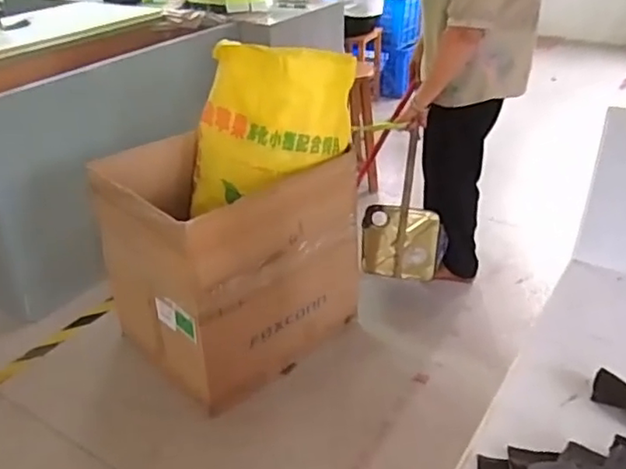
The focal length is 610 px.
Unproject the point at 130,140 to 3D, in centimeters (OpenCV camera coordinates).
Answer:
(-68.6, -35.4, 228.2)

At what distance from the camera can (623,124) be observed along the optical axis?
83.6cm

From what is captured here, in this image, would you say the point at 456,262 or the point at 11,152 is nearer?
the point at 11,152

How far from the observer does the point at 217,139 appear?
1779mm

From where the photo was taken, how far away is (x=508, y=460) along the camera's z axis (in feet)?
2.05

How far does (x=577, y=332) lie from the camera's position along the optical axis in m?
0.82

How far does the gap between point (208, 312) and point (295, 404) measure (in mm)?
399

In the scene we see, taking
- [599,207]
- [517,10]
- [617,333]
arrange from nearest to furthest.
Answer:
[617,333]
[599,207]
[517,10]

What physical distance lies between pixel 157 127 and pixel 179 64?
0.26 metres

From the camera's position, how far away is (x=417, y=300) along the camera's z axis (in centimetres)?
208.3

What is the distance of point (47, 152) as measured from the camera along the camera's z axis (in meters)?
2.00

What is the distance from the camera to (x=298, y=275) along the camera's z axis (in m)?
1.76

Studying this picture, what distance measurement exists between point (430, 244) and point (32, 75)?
1.64 meters

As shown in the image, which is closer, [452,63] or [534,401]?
[534,401]

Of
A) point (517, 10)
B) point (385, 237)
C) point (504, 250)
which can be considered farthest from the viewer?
point (504, 250)

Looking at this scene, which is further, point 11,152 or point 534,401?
point 11,152

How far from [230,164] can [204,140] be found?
140 millimetres

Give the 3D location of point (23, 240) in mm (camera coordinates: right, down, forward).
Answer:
(-961, 19, 2019)

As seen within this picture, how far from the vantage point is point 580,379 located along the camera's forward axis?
2.384 feet

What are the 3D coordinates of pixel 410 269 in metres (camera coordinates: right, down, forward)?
(0.335, 0.121, 2.084)

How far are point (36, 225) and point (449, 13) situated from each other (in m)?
1.47

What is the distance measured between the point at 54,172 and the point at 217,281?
0.87 m

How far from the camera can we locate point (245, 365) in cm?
170.8
